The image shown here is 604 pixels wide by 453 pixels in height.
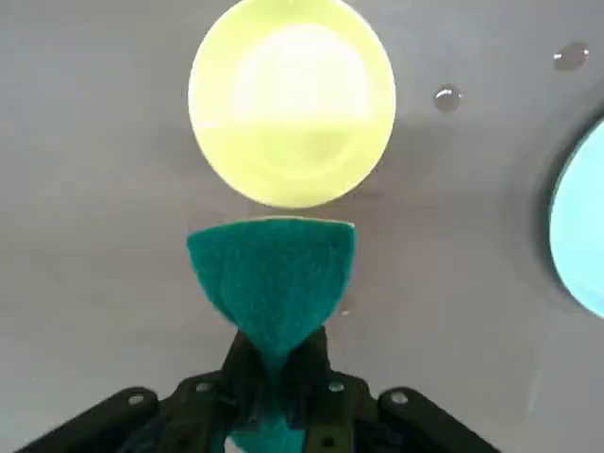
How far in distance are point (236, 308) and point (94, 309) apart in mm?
268

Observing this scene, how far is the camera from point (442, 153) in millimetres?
251

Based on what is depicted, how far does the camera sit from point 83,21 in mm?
247

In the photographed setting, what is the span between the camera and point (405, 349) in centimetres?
31.0

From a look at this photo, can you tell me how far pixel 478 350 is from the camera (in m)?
0.302

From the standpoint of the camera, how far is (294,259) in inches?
5.24

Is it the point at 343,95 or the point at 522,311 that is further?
the point at 522,311

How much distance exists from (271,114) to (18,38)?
187mm

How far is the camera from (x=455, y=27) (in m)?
0.224

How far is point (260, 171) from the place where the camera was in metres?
0.247

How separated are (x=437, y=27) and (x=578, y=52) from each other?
8.7cm

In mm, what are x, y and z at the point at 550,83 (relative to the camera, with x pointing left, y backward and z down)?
(-155, -228, -93)

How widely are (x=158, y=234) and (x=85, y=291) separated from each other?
0.098 metres

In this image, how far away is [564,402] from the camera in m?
0.310

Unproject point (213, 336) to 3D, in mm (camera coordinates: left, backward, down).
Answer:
(82, -329, 96)

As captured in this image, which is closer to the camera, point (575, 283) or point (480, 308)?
point (575, 283)

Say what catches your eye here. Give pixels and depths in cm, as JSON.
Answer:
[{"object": "sponge", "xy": [272, 278], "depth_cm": 13.1}]

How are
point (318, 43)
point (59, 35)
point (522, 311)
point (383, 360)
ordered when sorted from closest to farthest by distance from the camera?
point (318, 43) → point (59, 35) → point (522, 311) → point (383, 360)
